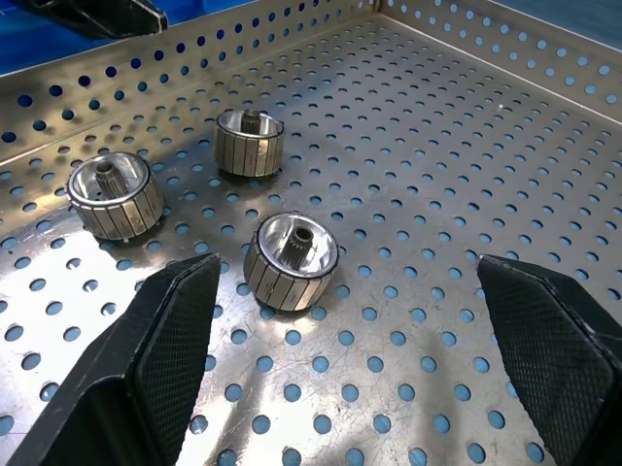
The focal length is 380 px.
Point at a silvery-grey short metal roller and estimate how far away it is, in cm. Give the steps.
Pixel: (293, 256)
Opposite edges: (269, 305), (310, 217)
Apparent size = √((310 − 269)² + (305 − 217)²) = 97 px
True size ≈ 3.9 cm
Distance = focal length × true size / apparent size = 380 × 3.9 / 97 = 15.3 cm
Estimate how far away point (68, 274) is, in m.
0.161
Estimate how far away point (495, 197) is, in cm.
21.3
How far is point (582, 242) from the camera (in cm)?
19.7
